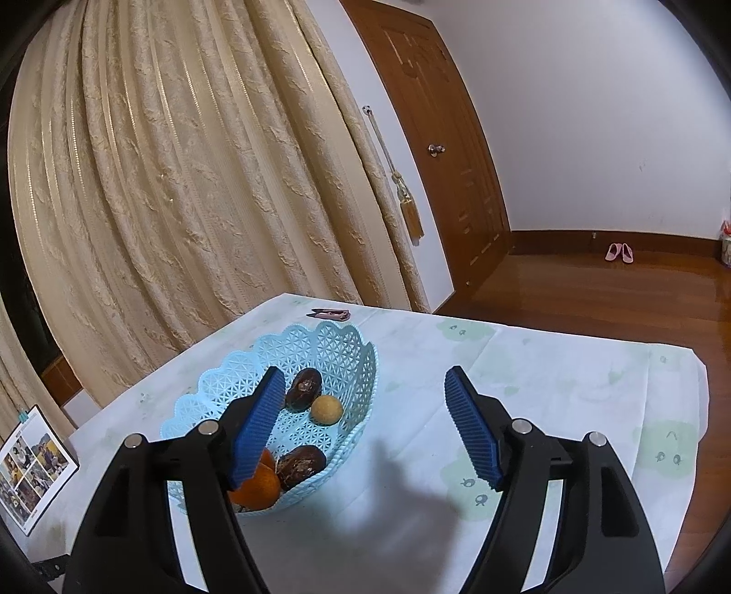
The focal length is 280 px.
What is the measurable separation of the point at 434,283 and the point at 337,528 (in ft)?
4.585

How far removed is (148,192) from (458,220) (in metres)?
1.546

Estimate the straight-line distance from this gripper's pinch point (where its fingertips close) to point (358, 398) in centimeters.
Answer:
9.4

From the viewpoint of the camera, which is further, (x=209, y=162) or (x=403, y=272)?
(x=403, y=272)

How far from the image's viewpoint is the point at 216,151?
2.214 feet

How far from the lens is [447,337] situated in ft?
0.883

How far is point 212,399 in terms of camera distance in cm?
25.4

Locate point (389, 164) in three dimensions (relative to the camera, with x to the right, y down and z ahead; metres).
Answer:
(0.126, -0.618, 1.176)

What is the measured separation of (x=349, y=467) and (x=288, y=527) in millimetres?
64

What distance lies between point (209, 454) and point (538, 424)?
0.183 metres

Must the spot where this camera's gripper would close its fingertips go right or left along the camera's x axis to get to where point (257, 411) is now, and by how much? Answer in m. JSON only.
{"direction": "left", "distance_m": 0.036}

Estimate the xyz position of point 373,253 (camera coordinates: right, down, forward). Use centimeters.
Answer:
(3.7, -15.8, 95.4)

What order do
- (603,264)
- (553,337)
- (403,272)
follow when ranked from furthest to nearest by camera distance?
(603,264) > (403,272) > (553,337)

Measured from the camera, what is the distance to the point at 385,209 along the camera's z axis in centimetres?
95.7

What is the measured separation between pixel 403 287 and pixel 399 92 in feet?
3.549

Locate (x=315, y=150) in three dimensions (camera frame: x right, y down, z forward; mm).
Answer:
(-152, -490, 825)

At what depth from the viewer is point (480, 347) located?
0.238 m

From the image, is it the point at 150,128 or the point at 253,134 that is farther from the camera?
the point at 253,134

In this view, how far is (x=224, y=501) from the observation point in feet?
0.150

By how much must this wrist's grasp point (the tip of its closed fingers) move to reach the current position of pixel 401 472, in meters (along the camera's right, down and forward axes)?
(0.025, 0.076, 0.028)

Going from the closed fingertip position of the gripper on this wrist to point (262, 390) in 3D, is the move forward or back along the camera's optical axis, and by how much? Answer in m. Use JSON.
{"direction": "back", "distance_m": 0.035}

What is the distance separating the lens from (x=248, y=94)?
26.27 inches

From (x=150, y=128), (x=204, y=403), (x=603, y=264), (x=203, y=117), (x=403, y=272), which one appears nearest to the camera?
(x=204, y=403)

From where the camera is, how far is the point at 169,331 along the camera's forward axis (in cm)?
66.3

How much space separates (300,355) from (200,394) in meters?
0.119

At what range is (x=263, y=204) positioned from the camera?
2.428ft

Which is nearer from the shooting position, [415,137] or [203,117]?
[203,117]
